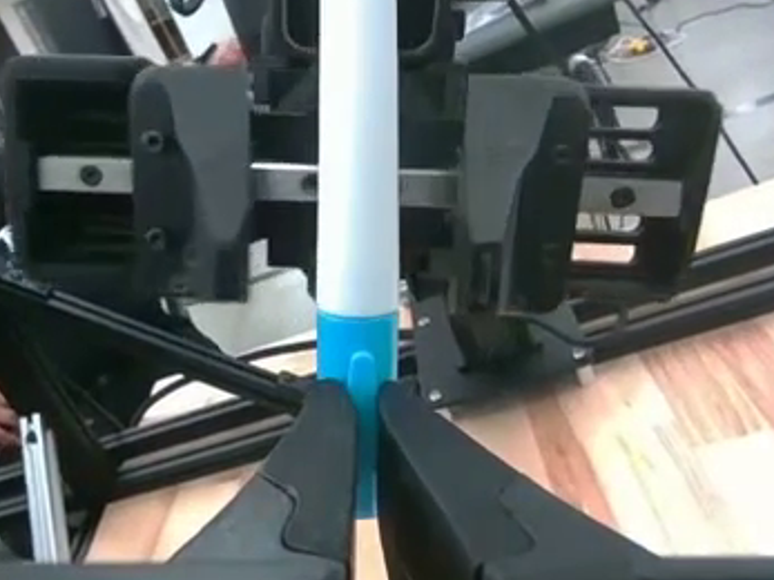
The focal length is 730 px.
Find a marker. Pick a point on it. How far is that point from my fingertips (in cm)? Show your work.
Where the fingertips would meet: pixel (362, 405), depth ≈ 10.9 cm
Marker: pixel (358, 253), depth ≈ 10.4 cm
Ahead = object depth - fingertip depth = 10.4 - 10.9 = -0.5 cm
Right of the fingertips ≈ -0.1 cm
Down from the fingertips ≈ -2.3 cm
Total distance = sqrt(ahead^2 + right^2 + down^2) = sqrt((-0.5)^2 + (-0.1)^2 + (-2.3)^2) = 2.4 cm
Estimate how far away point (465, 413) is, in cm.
53.7
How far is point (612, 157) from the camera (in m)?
0.195
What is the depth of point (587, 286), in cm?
20.2
